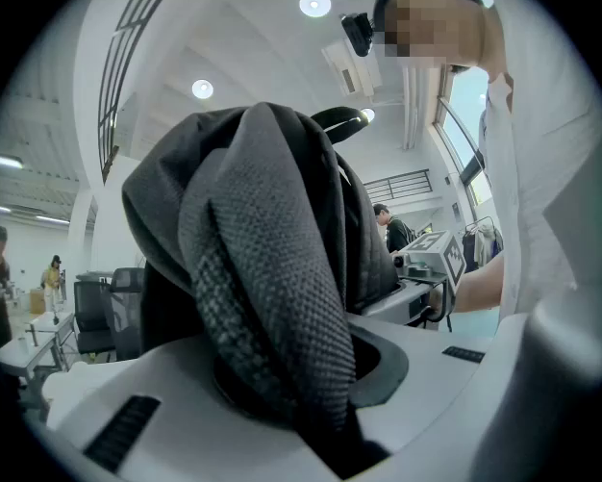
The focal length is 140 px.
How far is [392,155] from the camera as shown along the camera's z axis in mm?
3876

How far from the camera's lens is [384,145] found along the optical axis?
12.565 feet

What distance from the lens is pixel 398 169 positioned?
3861 mm

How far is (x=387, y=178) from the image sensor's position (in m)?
3.973

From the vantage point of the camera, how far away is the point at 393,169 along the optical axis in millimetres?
3913

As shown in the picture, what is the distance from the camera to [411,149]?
3.637 meters

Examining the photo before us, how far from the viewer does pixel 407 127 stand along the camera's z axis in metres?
2.902

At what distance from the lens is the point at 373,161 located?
13.426 ft
